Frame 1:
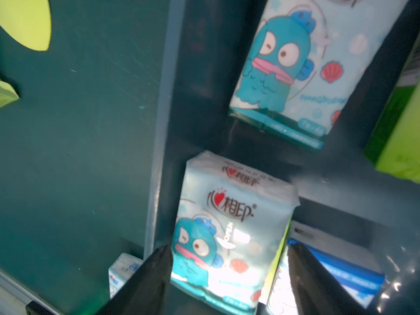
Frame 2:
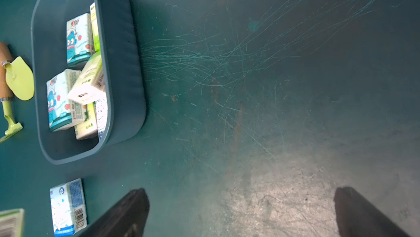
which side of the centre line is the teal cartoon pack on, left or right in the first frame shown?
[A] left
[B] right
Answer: [B] right
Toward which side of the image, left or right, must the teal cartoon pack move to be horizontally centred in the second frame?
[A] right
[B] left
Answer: [A] right
